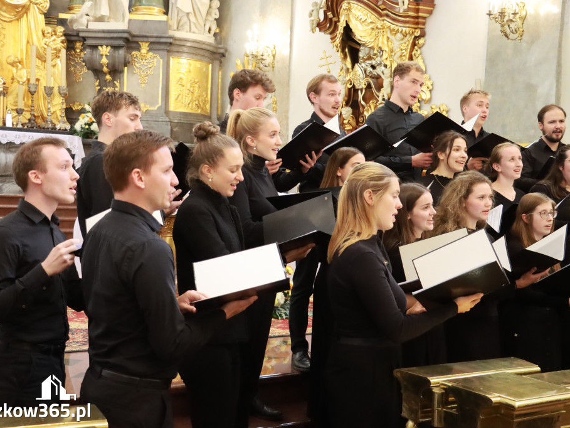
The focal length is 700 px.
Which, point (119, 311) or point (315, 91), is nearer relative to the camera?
point (119, 311)

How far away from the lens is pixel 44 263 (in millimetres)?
2232

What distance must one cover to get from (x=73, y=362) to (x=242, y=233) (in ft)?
5.20

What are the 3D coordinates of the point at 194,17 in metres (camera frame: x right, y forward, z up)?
(-1.46, 11.21, 3.14)

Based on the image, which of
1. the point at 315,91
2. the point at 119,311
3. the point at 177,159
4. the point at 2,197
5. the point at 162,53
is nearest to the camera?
the point at 119,311

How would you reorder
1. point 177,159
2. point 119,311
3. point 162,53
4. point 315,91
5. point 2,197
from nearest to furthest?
1. point 119,311
2. point 177,159
3. point 315,91
4. point 2,197
5. point 162,53

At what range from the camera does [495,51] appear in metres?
7.44

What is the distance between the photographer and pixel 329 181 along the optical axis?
12.0ft

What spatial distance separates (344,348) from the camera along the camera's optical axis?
8.57 feet

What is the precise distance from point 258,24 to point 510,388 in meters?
10.0

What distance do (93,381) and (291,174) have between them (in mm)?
2131

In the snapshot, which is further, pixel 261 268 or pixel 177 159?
pixel 177 159

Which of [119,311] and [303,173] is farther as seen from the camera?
[303,173]

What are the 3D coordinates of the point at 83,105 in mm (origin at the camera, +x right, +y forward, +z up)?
(-3206, 11107, 1733)

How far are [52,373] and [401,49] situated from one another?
23.0 feet

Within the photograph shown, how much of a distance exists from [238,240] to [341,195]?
1.43 ft

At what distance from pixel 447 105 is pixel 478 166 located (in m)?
3.81

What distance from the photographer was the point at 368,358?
2.59m

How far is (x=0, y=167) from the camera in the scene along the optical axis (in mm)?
9511

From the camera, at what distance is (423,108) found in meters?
8.42

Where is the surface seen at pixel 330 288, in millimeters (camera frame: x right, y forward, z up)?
(173, 2646, -283)

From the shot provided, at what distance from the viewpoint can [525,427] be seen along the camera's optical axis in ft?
6.51

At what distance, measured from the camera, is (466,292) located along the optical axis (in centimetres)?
262
